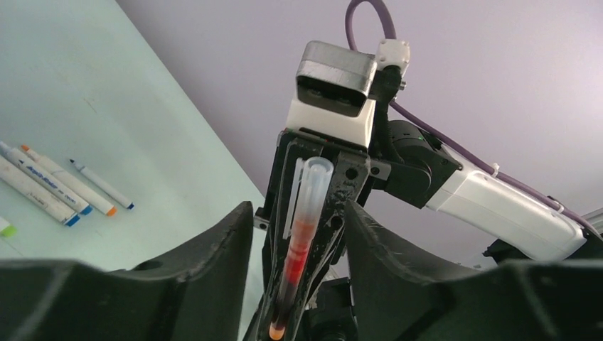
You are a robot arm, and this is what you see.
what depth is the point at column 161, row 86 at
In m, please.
About 0.591 m
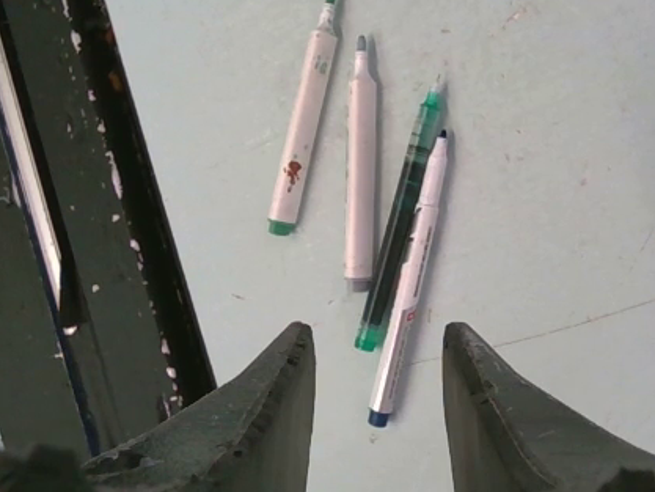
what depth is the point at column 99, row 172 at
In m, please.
About 0.358 m
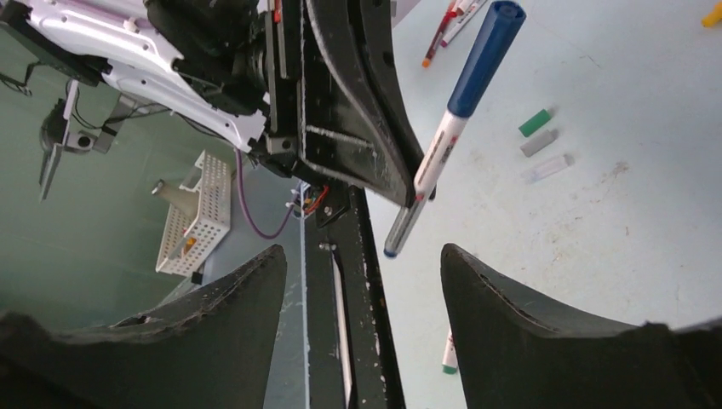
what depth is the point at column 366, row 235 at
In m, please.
About 0.508 m
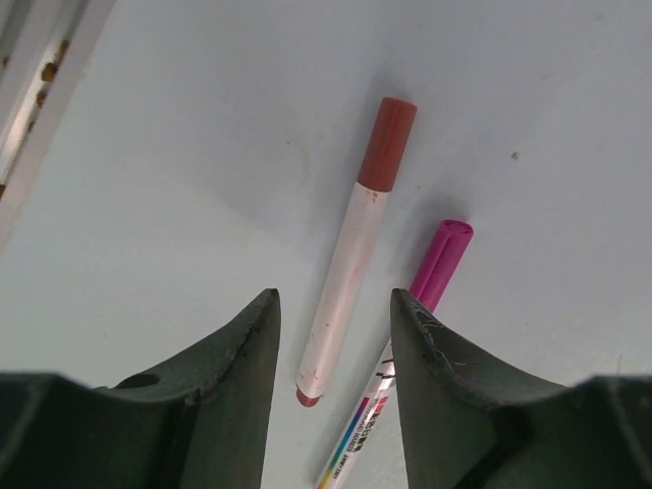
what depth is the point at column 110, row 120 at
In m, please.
About 0.163 m
